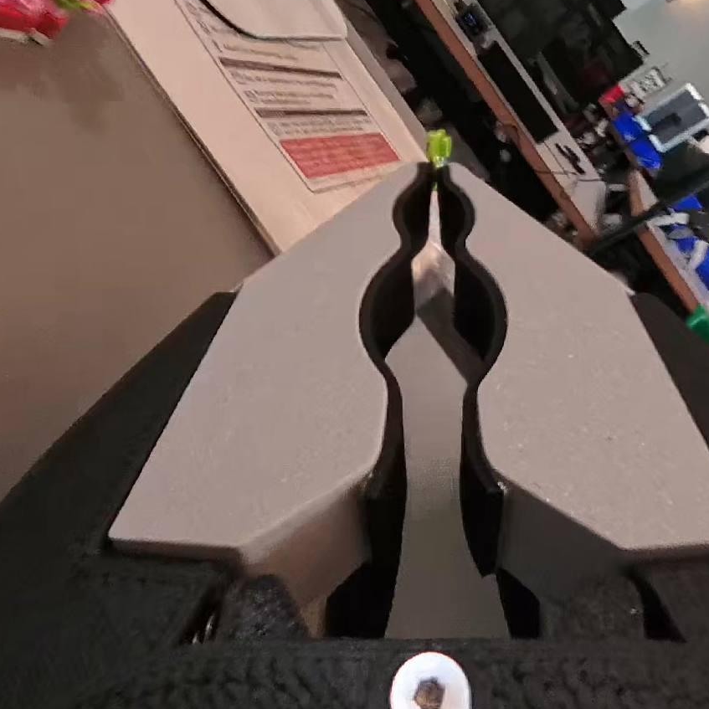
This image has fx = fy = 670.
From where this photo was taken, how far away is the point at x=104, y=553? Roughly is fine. 7 cm or so.
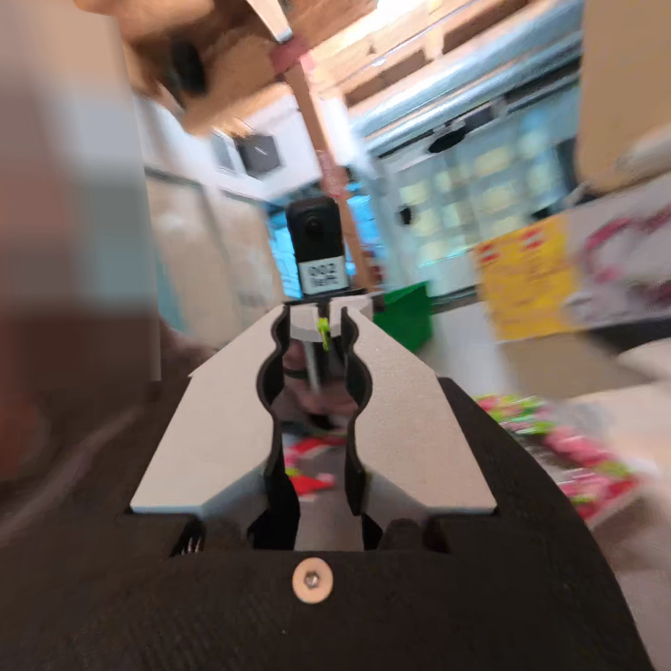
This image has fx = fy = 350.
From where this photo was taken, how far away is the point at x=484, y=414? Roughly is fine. 9 cm or so.
